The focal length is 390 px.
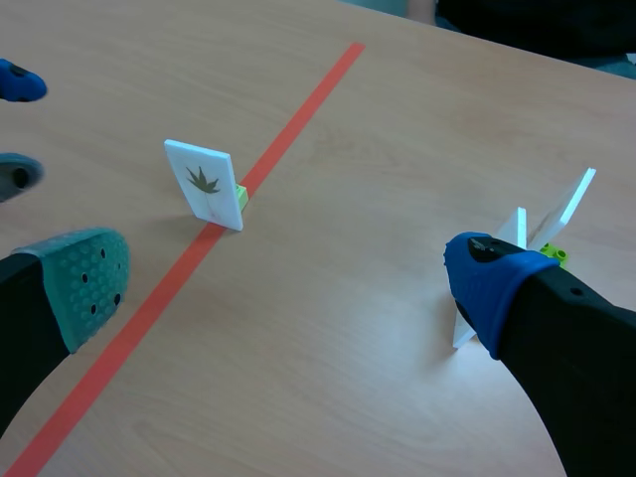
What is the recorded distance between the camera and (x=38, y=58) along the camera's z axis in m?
0.52

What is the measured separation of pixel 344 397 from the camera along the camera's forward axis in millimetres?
301

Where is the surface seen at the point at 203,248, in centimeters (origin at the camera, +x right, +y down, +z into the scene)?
(-11.5, 1.2, 36.8)

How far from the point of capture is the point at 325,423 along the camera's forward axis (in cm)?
29.1

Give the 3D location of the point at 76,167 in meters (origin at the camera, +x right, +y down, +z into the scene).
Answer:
(-0.270, -0.075, 0.418)

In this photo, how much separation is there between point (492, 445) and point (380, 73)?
1.465 ft

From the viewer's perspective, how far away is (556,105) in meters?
0.50

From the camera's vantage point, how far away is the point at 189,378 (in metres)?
0.30

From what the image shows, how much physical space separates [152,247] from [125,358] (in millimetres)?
104

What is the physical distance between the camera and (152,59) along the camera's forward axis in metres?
0.52

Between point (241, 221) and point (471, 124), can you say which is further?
point (471, 124)

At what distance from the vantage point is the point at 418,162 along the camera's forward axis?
437 millimetres

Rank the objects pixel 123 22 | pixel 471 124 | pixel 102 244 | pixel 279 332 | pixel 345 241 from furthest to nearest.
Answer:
pixel 123 22, pixel 471 124, pixel 345 241, pixel 279 332, pixel 102 244

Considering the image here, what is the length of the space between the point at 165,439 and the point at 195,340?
0.246ft

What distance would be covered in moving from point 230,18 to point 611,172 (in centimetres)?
55.6

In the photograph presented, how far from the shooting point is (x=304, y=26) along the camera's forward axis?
0.58 m

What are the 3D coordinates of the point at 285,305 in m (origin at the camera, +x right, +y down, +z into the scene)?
(-0.034, 0.060, 0.341)

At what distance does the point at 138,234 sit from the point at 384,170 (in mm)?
261

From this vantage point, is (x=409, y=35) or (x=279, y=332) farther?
(x=409, y=35)

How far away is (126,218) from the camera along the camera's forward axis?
0.38 metres

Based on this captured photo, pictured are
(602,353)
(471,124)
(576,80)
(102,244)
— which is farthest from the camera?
(576,80)

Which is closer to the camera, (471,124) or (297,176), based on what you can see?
(297,176)

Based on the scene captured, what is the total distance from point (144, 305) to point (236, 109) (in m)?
0.26
